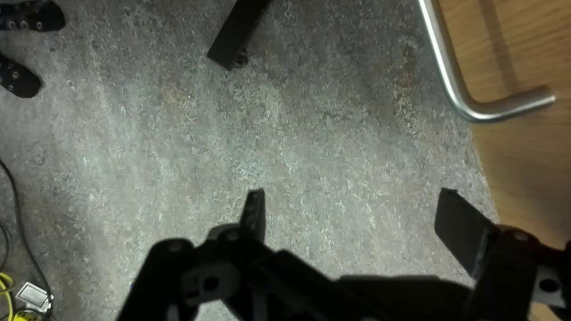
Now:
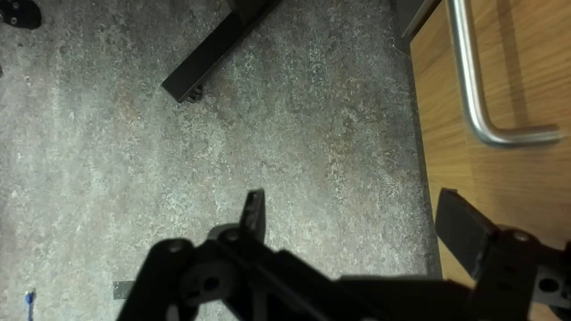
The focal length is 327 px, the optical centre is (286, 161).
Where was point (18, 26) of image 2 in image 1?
[44, 30]
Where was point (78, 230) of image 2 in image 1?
[160, 218]
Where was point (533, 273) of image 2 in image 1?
on the gripper
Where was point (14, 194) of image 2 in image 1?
[92, 197]
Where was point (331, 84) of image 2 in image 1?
[381, 12]
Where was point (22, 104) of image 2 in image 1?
[73, 109]
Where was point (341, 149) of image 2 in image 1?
[405, 82]
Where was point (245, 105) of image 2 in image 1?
[294, 58]
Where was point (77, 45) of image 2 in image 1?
[107, 36]
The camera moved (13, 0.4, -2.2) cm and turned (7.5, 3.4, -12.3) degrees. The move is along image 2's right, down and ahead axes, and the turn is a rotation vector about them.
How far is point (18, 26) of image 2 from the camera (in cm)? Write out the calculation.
In image 1: (44, 30)
Lens distortion: small
With the camera's turn undone = (44, 30) rotated by (-7.5, -3.4, 12.3) degrees = (56, 24)
Shift in x = 56 - 18 = 38 px
Pixels from centre = 56 - 286 = -230 px
Depth = (focal length * move right - pixels from centre * move ahead) / shift = (327 * 13 - (-230) * (-2.2)) / 38 = (4251 - 506) / 38 = 3745 / 38 = 98.6 cm
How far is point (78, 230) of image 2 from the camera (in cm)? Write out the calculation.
In image 1: (160, 218)
Lens distortion: small
With the camera's turn undone = (160, 218) rotated by (-7.5, -3.4, 12.3) degrees = (119, 233)
Shift in x = 119 - 78 = 41 px
Pixels from centre = 119 - 286 = -167 px
Depth = (focal length * move right - pixels from centre * move ahead) / shift = (327 * 13 - (-167) * (-2.2)) / 41 = (4251 - 367.4) / 41 = 3883.6 / 41 = 94.7 cm
